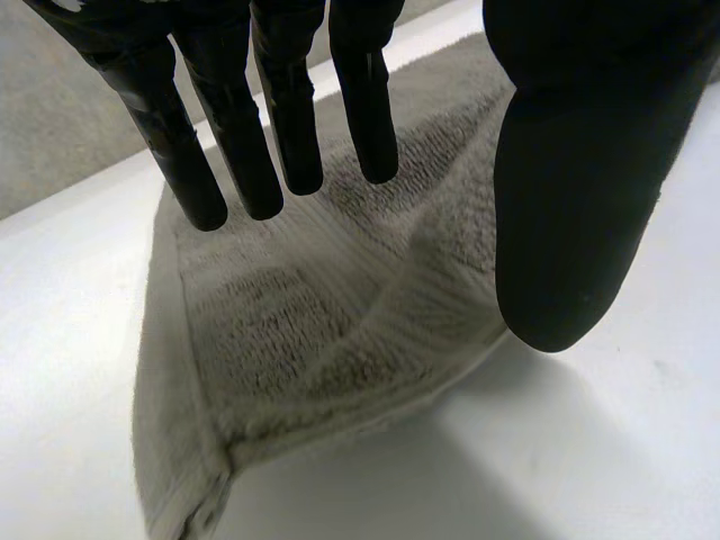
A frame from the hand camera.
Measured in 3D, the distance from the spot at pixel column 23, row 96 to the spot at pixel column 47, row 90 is one inch.
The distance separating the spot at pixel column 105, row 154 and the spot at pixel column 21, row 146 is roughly four inches.
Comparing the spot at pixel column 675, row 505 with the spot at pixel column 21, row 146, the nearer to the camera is the spot at pixel column 675, row 505.
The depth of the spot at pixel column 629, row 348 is nine inches.
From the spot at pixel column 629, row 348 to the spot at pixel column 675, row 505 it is three inches.
